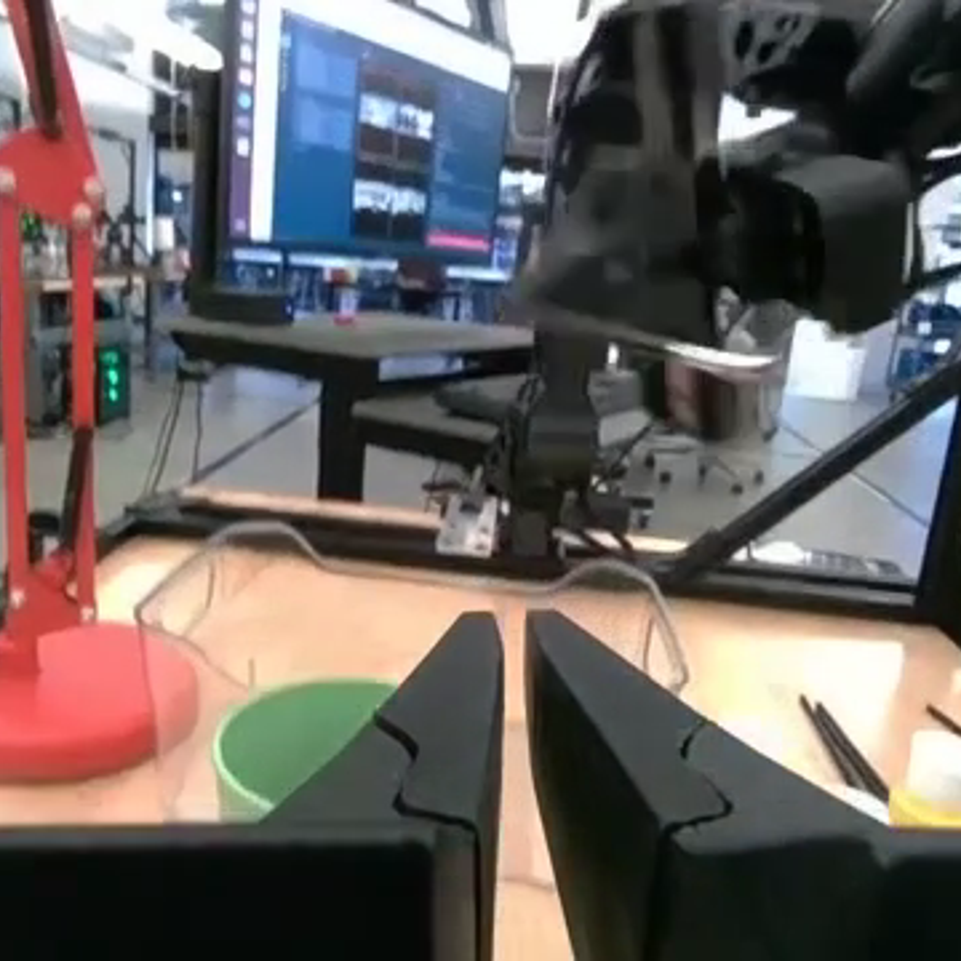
Is the green cup positioned less than 400 millimetres from the arm's fingertips?
Answer: Yes.
